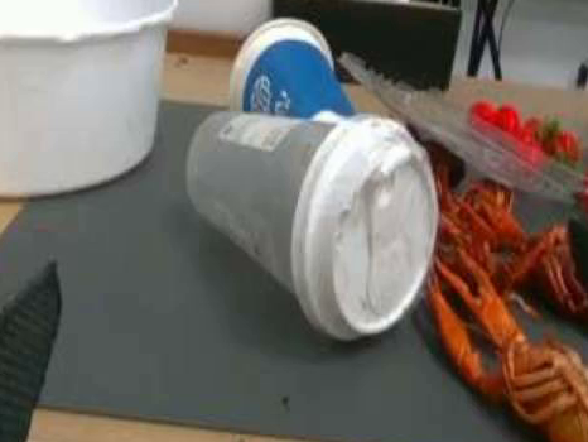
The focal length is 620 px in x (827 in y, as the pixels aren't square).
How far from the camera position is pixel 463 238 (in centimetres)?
37.3

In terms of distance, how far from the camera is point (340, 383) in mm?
297

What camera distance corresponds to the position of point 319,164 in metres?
0.287

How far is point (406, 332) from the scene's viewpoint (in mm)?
336

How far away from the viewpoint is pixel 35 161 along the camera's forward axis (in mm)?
399

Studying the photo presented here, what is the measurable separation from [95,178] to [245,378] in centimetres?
19.8

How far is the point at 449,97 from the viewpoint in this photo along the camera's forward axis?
764 mm

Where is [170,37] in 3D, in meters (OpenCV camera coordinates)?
(-0.159, -0.176, 0.781)

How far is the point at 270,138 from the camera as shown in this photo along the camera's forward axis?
335 millimetres

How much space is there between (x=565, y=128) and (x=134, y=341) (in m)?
0.574

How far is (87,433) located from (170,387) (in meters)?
0.041

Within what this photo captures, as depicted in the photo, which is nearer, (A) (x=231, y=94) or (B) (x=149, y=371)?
(B) (x=149, y=371)

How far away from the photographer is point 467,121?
21.47 inches

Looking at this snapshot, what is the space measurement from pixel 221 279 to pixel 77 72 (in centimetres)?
13.8

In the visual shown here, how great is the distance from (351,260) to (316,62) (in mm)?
198

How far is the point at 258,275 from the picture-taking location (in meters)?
0.366

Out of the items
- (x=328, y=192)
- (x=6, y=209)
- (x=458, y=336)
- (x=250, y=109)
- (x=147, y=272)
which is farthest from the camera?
(x=250, y=109)

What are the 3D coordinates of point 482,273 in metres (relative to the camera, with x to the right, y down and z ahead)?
(0.104, 0.022, 0.348)

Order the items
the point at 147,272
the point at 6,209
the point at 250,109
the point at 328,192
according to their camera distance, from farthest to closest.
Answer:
the point at 250,109 → the point at 6,209 → the point at 147,272 → the point at 328,192

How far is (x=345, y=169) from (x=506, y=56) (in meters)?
2.646

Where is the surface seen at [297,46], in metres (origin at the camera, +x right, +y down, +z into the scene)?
(0.002, -0.099, 0.466)
